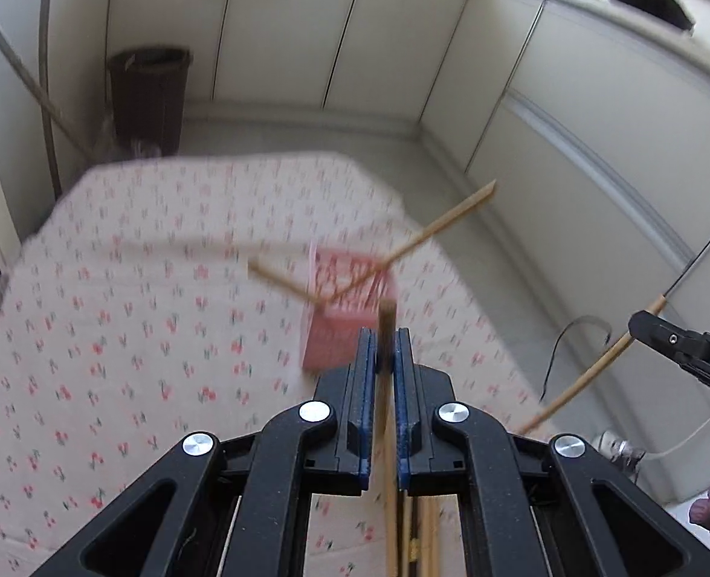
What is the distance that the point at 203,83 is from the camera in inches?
40.51

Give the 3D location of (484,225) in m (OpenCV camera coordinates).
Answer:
(0.419, -0.199, 1.141)

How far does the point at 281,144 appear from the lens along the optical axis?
1.163 m

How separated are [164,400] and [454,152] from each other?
46.66 inches

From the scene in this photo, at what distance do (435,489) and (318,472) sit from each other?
24mm

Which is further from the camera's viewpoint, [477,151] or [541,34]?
[477,151]

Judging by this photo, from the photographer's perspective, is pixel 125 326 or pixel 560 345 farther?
pixel 560 345

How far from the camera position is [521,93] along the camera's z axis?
2.855 ft

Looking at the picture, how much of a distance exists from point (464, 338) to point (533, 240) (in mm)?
610

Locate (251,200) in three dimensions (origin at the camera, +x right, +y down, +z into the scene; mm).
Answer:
(-151, -124, 512)

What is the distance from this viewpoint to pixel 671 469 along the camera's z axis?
1.693 feet

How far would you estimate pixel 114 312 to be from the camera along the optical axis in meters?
0.344

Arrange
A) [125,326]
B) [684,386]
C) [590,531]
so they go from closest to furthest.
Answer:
[590,531] → [125,326] → [684,386]

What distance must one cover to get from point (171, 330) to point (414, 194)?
3.130 feet

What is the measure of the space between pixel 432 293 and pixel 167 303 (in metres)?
0.329

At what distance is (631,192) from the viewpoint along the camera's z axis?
0.614m

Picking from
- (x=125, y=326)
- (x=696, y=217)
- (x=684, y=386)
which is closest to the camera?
(x=125, y=326)

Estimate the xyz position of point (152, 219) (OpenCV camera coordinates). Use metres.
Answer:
(-0.272, -0.085, 0.439)

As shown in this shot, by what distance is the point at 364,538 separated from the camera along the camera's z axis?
0.268 m

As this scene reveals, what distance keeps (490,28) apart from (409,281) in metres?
0.987

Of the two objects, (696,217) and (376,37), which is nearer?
(696,217)

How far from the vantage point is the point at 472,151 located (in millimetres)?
1110

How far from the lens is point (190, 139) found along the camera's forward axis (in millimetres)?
1054
